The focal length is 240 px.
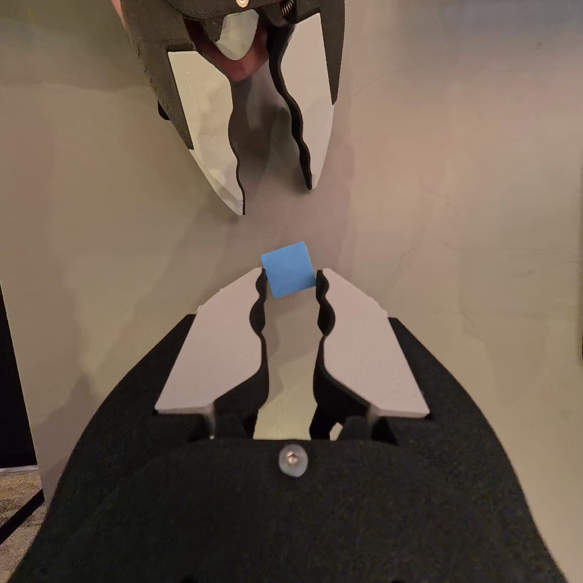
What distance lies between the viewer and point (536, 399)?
0.758 ft

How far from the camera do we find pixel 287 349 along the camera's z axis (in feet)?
0.71

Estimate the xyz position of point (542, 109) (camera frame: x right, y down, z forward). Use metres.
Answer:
(0.209, -0.152, 0.204)

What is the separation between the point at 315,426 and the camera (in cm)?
22.4

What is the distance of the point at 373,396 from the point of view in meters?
0.07

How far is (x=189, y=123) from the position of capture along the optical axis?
132 millimetres

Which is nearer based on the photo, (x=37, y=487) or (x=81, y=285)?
(x=81, y=285)

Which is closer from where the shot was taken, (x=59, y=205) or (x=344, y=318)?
(x=344, y=318)

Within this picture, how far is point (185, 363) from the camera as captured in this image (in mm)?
73

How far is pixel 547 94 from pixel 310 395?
324 mm

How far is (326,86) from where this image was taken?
0.471 feet

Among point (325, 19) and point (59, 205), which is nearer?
point (325, 19)

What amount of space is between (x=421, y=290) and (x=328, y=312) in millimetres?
156

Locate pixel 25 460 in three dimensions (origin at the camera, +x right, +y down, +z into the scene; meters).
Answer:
(-0.294, 0.187, 0.270)

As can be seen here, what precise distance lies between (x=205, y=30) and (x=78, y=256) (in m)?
0.18

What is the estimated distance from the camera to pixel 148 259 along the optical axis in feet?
0.67

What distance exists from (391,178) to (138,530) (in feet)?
0.78

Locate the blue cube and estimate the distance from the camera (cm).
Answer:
[289,272], 13.2 cm
